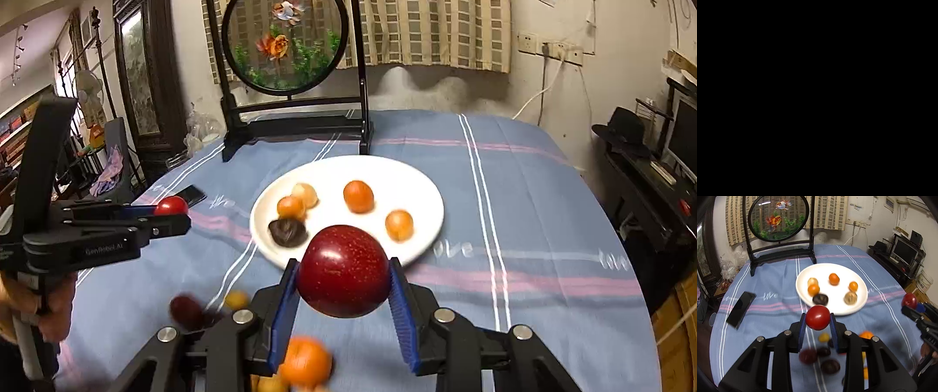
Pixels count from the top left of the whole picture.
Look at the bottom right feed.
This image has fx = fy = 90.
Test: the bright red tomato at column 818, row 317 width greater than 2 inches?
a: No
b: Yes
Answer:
a: No
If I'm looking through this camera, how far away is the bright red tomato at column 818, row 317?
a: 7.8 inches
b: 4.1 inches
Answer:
b: 4.1 inches
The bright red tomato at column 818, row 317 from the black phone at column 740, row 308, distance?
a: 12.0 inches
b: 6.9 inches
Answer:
a: 12.0 inches
